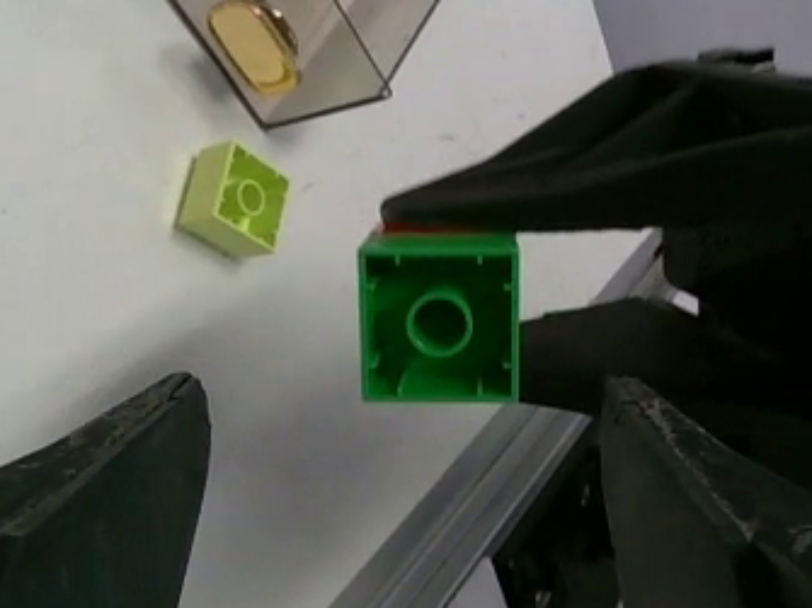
When the dark green lego at (439, 294) is spotted before the lime brick at (236, 194) during a straight side-to-side glance across the photo, toward which side, left or right, is the glance moving?
=> left
After a horizontal flip of the picture, would the lime brick at (236, 194) sit further to the right or left than the dark green lego at (439, 294)?
=> right
If the lime brick at (236, 194) and the dark green lego at (439, 294) were lined up directly in front of the lens without changing how far each is from it, which would stay fully visible, the lime brick at (236, 194) or the dark green lego at (439, 294)?
=> the dark green lego
